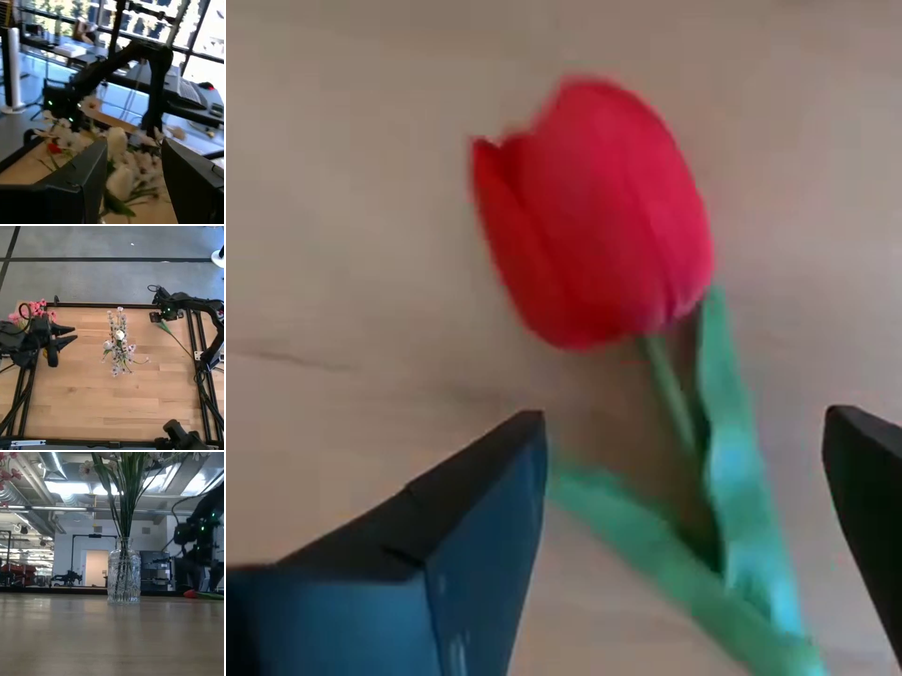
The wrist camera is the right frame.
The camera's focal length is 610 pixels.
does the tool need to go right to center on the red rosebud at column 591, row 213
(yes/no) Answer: No
